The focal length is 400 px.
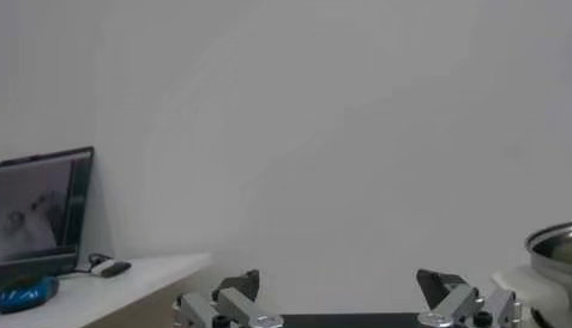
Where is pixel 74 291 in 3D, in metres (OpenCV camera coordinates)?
(-0.279, 0.170, 0.536)

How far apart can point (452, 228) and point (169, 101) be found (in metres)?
0.554

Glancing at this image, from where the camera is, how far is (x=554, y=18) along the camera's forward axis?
1.900 feet

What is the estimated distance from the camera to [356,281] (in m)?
0.658

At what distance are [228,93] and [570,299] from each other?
0.597 meters

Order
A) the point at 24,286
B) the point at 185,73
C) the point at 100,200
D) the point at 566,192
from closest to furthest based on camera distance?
the point at 24,286
the point at 566,192
the point at 185,73
the point at 100,200

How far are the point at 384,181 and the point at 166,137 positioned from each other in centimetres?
41.2

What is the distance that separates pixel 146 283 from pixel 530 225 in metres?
0.573

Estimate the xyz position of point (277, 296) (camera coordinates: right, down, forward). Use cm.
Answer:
(-1.4, 23.7, 69.8)

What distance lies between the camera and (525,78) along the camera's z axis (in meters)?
0.589

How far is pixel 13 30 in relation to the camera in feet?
2.835

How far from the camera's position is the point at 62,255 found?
2.372 feet

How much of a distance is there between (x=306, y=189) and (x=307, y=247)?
0.330 ft

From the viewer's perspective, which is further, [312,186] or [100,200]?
[100,200]

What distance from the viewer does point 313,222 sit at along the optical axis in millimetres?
681

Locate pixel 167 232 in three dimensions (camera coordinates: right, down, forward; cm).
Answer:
(-22.3, 13.1, 76.1)

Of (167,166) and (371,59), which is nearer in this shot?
(371,59)

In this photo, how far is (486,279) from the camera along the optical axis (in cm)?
59.9

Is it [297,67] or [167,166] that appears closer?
[297,67]

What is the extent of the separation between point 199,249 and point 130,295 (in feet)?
0.823

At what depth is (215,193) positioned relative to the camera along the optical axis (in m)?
0.733

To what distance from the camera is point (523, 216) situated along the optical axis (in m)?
0.585

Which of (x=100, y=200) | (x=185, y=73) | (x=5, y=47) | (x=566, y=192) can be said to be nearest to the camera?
(x=566, y=192)
